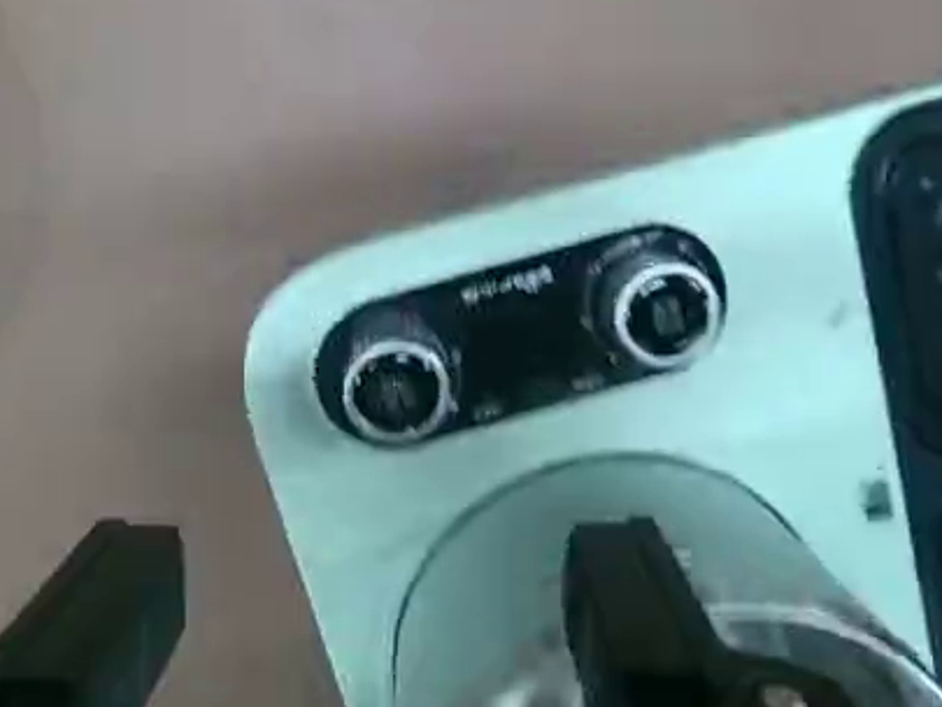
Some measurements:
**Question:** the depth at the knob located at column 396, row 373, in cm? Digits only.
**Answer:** 27.2

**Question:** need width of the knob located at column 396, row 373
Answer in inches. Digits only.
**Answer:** 1.3

